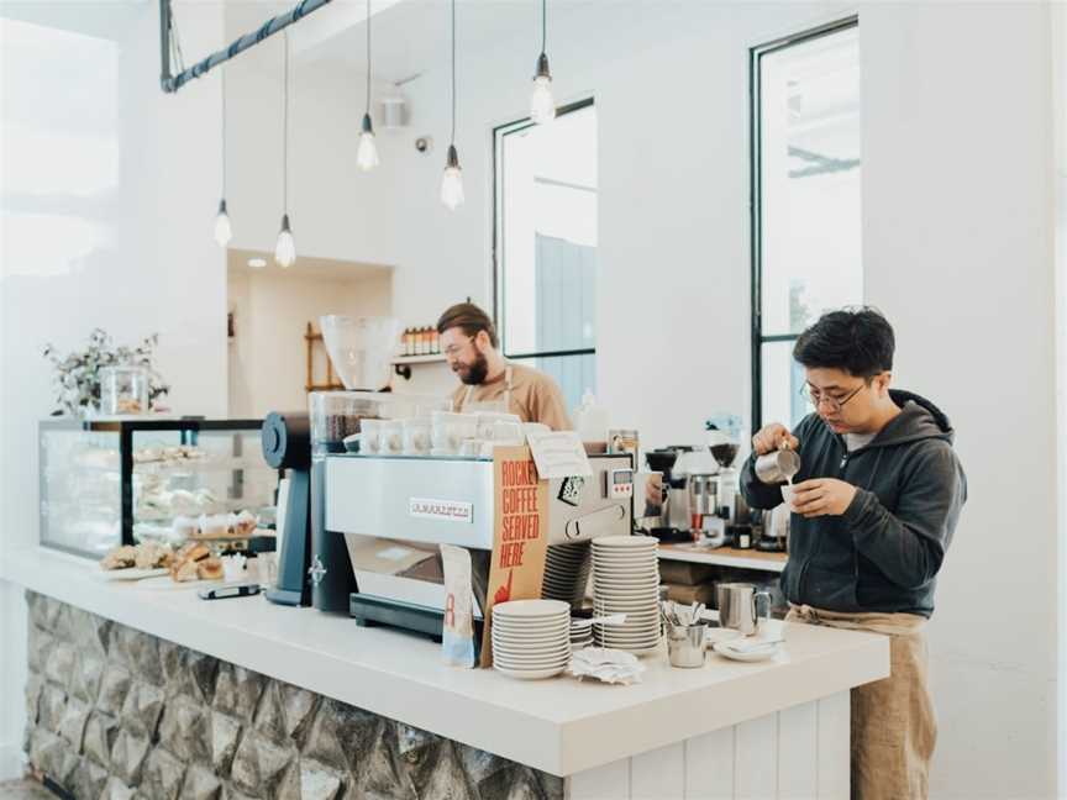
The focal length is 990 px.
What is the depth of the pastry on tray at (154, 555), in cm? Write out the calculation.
Endpoints: (135, 554), (174, 554)
Actual size ≈ 13.1 cm
Size in the image = 174 - 135 = 39 px
Depth = focal length * actual size / size in the image = 990 * 13.1 / 39 = 332.5 cm
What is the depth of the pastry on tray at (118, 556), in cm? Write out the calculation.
Endpoints: (100, 560), (135, 560)
Actual size ≈ 11.8 cm
Size in the image = 135 - 100 = 35 px
Depth = focal length * actual size / size in the image = 990 * 11.8 / 35 = 333.8 cm
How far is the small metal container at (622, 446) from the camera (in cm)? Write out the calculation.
Endpoints: (635, 429), (635, 468)
Actual size ≈ 15.9 cm
Size in the image = 468 - 429 = 39 px
Depth = focal length * actual size / size in the image = 990 * 15.9 / 39 = 403.6 cm
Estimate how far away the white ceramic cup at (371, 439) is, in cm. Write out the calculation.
Endpoints: (372, 419), (368, 455)
Actual size ≈ 8.6 cm
Size in the image = sqrt((372 - 368)^2 + (455 - 419)^2) = 36 px
Depth = focal length * actual size / size in the image = 990 * 8.6 / 36 = 236.5 cm
